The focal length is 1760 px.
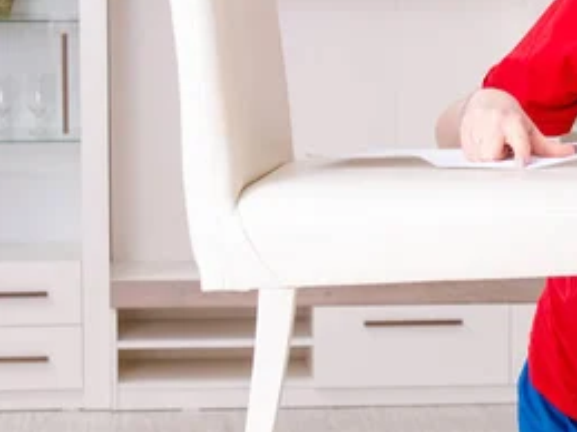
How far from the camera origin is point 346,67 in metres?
5.07

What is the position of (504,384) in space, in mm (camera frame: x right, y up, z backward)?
(602, -470, -4880)

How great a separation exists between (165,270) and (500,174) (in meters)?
3.52

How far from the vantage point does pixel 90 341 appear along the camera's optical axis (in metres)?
4.85

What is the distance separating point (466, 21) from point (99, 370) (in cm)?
144

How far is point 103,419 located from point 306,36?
123cm

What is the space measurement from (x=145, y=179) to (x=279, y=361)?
350cm

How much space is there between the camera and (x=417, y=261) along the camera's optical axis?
4.66 ft

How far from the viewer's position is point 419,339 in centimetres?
486

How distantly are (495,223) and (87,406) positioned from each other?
3566 mm

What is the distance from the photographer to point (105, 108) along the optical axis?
4799 millimetres

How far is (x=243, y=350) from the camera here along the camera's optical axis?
16.8 feet

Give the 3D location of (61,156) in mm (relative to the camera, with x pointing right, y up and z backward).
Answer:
(-630, 165, -4951)

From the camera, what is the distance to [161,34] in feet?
16.5

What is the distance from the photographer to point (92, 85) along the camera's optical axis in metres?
4.80

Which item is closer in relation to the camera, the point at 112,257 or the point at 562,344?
the point at 562,344

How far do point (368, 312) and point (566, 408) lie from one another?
2832 mm

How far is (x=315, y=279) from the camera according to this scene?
145 centimetres

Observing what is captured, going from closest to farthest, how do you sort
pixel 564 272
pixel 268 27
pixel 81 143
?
pixel 564 272 < pixel 268 27 < pixel 81 143

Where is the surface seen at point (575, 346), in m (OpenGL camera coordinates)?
(0.33, -0.15, -1.99)

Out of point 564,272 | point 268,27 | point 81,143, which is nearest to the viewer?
point 564,272

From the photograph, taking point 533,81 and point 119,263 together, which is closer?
point 533,81
